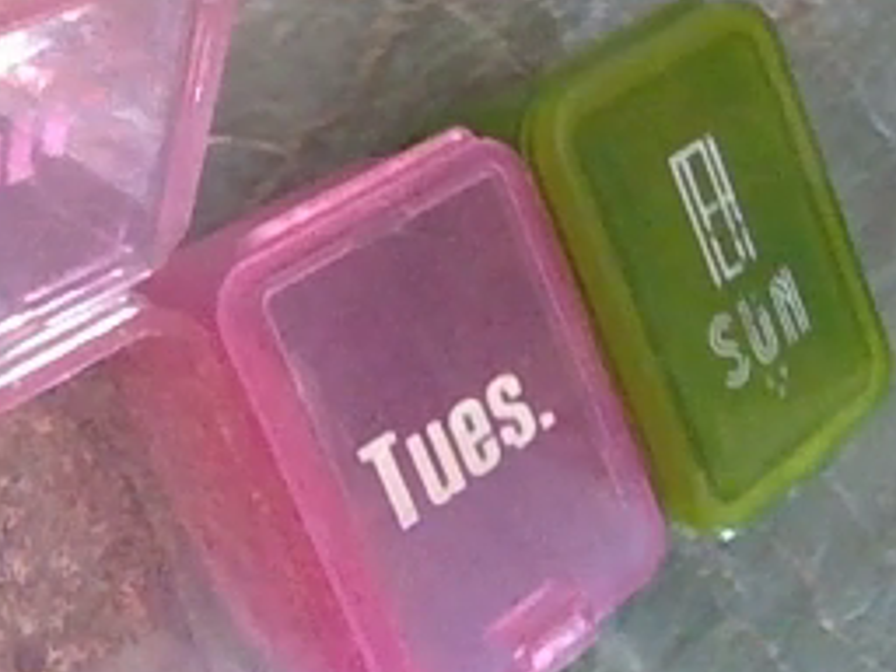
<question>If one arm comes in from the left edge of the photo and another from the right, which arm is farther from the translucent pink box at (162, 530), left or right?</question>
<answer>right</answer>
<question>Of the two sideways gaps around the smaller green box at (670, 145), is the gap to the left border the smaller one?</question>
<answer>no</answer>
